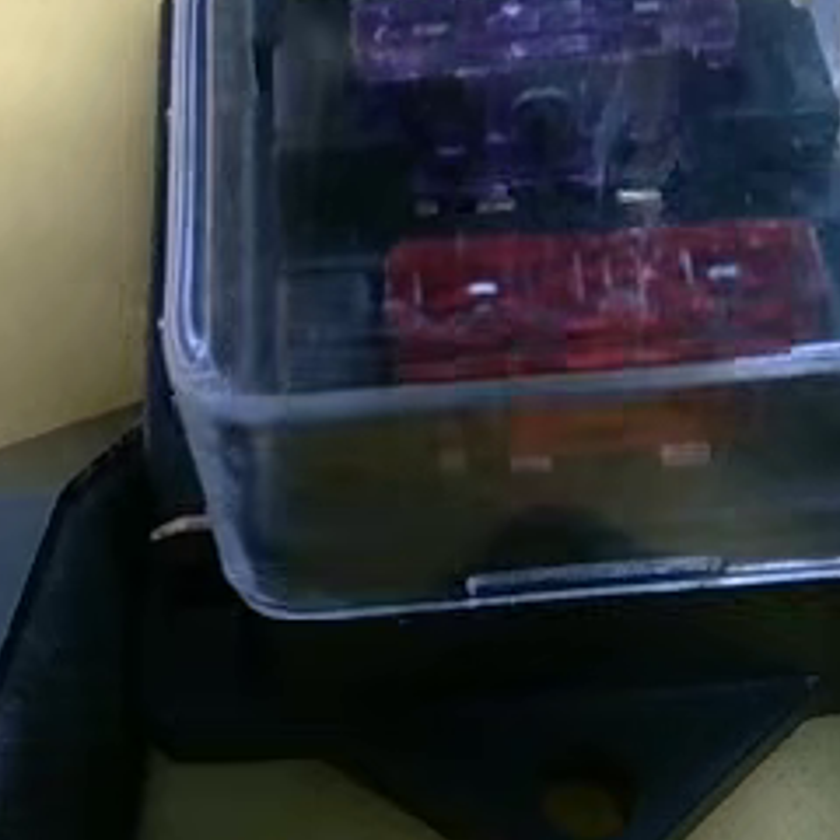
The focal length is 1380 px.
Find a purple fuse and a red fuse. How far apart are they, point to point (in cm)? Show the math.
Purple fuse: at (526, 78), depth: about 7.4 cm
Red fuse: at (488, 306), depth: about 6.5 cm
Gap across the image: about 1.3 cm
Depth gap = 7.4 - 6.5 = 0.9 cm
Distance = sqrt(gap across the image^2 + depth gap^2) = sqrt(1.3^2 + 0.9^2) = 1.6 cm
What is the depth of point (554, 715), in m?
0.076
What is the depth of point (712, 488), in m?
0.066
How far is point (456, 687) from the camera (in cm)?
7.5
